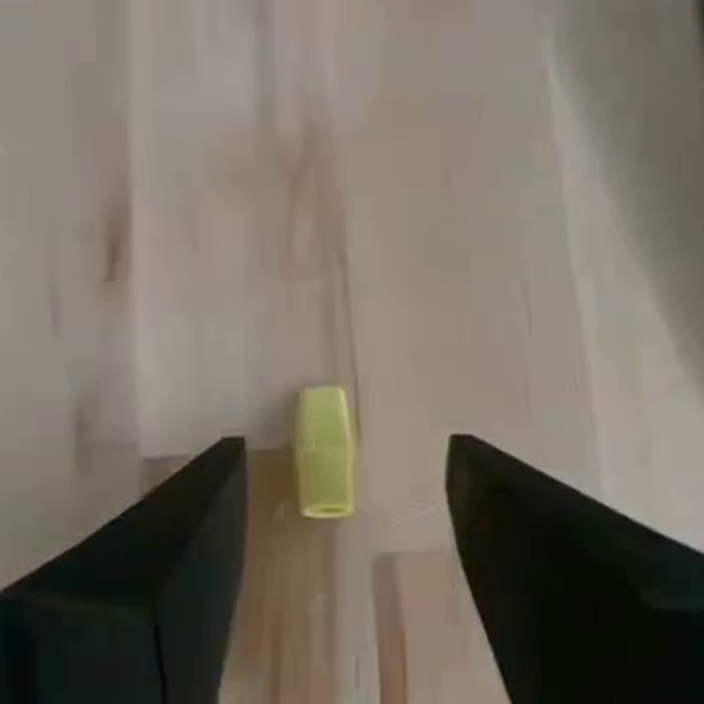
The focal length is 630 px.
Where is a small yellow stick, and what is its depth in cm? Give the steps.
Location: (323, 452)
Edge pixels: (324, 386), (324, 519)
Apparent span = 519 − 386 = 133 px
Real span ≈ 2.5 cm
Depth = focal length × real span / apparent span = 630 × 2.5 / 133 = 11.8 cm
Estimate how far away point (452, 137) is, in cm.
12.9
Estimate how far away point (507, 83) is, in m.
0.131
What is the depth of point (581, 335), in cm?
12.4
